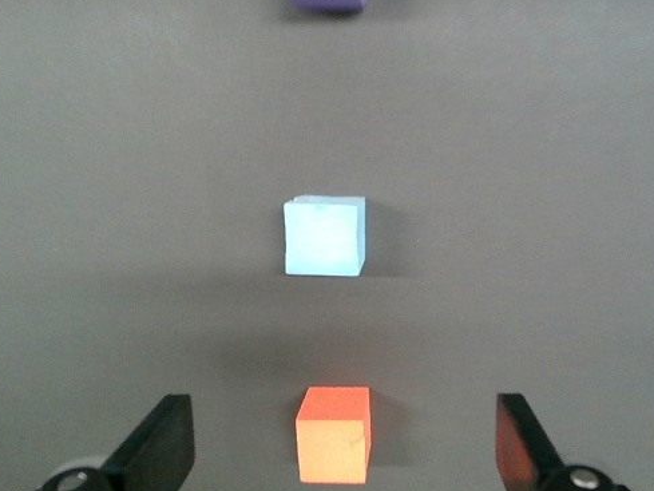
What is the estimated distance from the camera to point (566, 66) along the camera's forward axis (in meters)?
0.416

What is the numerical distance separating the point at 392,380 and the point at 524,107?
28.0cm

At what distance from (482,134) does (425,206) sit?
3.15 inches

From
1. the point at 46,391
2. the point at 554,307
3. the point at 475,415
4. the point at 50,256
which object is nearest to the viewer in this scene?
the point at 554,307

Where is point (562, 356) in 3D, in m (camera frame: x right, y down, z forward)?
(0.220, 0.104, 0.469)

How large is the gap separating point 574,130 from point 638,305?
17.1 cm

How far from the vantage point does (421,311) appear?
0.482 metres

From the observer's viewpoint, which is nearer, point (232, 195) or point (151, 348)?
point (232, 195)

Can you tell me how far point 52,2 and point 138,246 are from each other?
0.763 ft

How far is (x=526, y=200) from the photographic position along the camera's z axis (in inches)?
17.53

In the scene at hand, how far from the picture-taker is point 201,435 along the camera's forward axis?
0.546 metres

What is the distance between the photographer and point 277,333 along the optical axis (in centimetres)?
51.0

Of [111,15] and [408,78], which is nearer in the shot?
[408,78]

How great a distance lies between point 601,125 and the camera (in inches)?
16.60

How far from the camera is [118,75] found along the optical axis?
480 millimetres

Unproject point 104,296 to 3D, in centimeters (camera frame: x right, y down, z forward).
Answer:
(-21.8, 5.0, 53.0)

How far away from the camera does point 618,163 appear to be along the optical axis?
16.76 inches

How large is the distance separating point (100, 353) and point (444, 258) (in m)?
0.357

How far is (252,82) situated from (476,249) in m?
0.251

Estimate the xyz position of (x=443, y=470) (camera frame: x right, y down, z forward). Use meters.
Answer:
(0.116, 0.224, 0.513)

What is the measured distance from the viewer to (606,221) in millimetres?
437

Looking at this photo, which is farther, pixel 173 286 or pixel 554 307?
pixel 173 286

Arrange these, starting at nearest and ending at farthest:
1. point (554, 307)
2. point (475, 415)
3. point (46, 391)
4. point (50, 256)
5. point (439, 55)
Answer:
1. point (439, 55)
2. point (554, 307)
3. point (475, 415)
4. point (50, 256)
5. point (46, 391)
